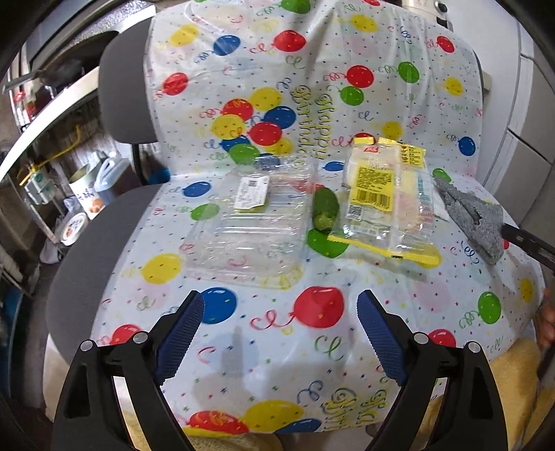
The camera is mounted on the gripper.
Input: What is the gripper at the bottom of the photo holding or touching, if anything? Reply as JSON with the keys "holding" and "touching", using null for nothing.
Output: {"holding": null, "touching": null}
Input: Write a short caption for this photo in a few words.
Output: Clear packages on a party tablecloth
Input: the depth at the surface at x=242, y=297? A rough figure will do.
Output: 184 millimetres.
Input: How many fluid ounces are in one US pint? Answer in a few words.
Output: 16 fluid ounces
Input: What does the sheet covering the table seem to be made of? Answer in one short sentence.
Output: It seems to be made of thin plastic.
